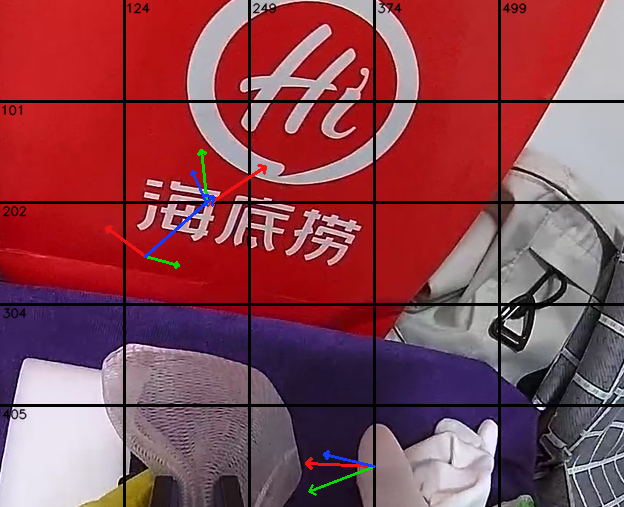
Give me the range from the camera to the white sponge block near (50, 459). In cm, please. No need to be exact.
Roughly 13 cm.
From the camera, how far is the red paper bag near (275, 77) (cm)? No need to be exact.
Around 16 cm.
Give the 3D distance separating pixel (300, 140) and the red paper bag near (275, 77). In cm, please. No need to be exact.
Just about 3 cm.
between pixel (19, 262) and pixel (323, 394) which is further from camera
Pixel (323, 394), I'd say.
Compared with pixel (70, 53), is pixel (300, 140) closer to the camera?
Nope
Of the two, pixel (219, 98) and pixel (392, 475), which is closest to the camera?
Closer: pixel (219, 98)
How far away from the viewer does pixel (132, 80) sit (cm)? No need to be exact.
I'd say 14 cm.
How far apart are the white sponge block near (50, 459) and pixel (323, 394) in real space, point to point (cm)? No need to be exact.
roughly 15 cm
